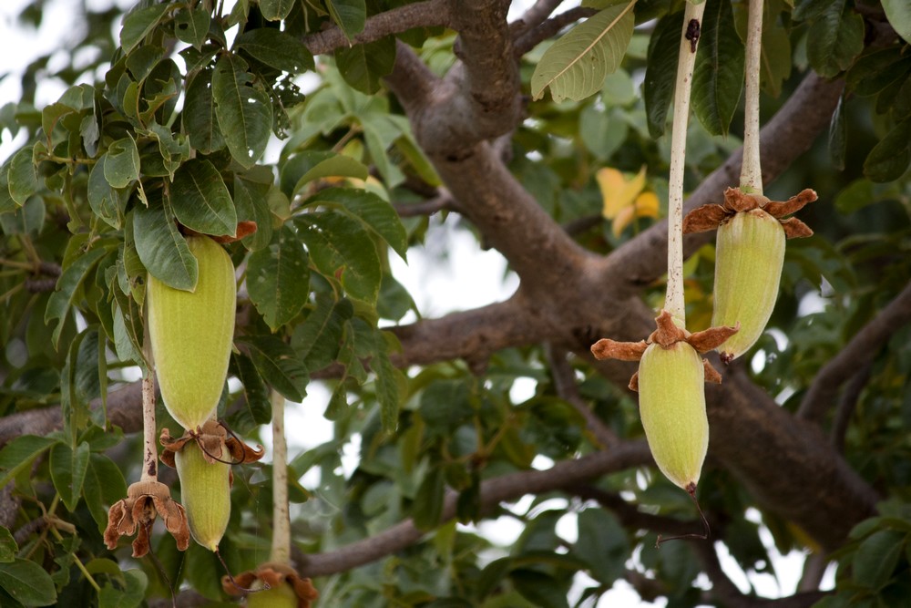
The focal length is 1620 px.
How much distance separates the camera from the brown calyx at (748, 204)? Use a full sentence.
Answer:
Relative to the camera, the brown calyx at (748, 204) sits at a depth of 4.1ft.
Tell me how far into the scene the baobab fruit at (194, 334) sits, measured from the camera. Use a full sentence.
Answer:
Relative to the camera, the baobab fruit at (194, 334) sits at a depth of 4.1ft.
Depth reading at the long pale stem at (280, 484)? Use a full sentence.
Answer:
From where the picture was taken, the long pale stem at (280, 484) is about 4.9ft away.
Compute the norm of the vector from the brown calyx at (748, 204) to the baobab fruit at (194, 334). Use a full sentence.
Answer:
In the real scene, the brown calyx at (748, 204) and the baobab fruit at (194, 334) are separated by 1.4ft, point to point.
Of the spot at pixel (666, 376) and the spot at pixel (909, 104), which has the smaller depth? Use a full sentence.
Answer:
Checking the spot at pixel (666, 376) against the spot at pixel (909, 104), the one with less depth is the spot at pixel (666, 376).
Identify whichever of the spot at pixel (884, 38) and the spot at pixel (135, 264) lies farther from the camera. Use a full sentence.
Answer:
Comparing the spot at pixel (884, 38) with the spot at pixel (135, 264), the object at greater depth is the spot at pixel (884, 38).
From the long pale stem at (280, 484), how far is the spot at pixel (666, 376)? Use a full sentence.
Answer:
The Euclidean distance from the long pale stem at (280, 484) to the spot at pixel (666, 376) measures 1.5ft.
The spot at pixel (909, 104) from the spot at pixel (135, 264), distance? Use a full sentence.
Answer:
The spot at pixel (909, 104) and the spot at pixel (135, 264) are 2.7ft apart.
